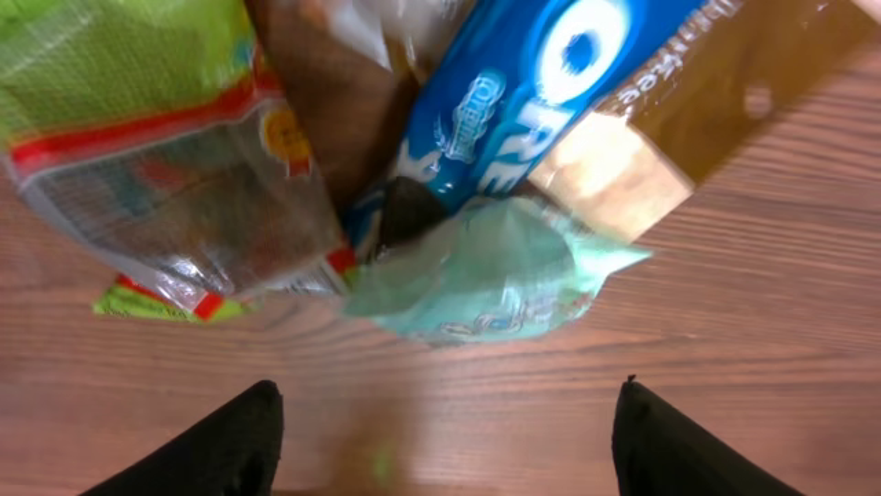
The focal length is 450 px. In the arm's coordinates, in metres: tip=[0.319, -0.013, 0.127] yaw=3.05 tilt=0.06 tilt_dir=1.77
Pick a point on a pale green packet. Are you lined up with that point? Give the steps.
Pale green packet: pixel (487, 254)
Where the gripper would land: (437, 254)
Gap right in the image ≈ 0.016 m
Gap up in the image ≈ 0.005 m
Image right, in the arm's axes = (cos(yaw), sin(yaw)) = (cos(3.05), sin(3.05)) = (-0.996, 0.091)
Image up, in the arm's axes = (-sin(yaw), cos(yaw)) = (-0.091, -0.996)
Move = gap right × image right + gap up × image up = 0.016 × (-0.996, 0.091) + 0.005 × (-0.091, -0.996) = (-0.016, -0.004) m
Target = tip + move = (0.319, -0.013) + (-0.016, -0.004) = (0.303, -0.017) m
Distance to move = √((-0.016)² + (-0.004)²) = 0.016 m
Lined up (within 0.02 m)? 0.016 < 0.02, so yes
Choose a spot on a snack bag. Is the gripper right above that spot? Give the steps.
Snack bag: pixel (160, 163)
Where the gripper would land: (437, 254)
Gap right in the image ≈ -0.095 m
Gap up in the image ≈ 0.026 m
Image right, in the arm's axes = (cos(yaw), sin(yaw)) = (cos(3.05), sin(3.05)) = (-0.996, 0.091)
Image up, in the arm's axes = (-sin(yaw), cos(yaw)) = (-0.091, -0.996)
Move = gap right × image right + gap up × image up = -0.095 × (-0.996, 0.091) + 0.026 × (-0.091, -0.996) = (0.092, -0.035) m
Target = tip + move = (0.319, -0.013) + (0.092, -0.035) = (0.411, -0.048) m
Distance to move = √(0.092² + (-0.035)²) = 0.098 m
Lined up (within 0.02 m)? 0.098 ≥ 0.02, so no
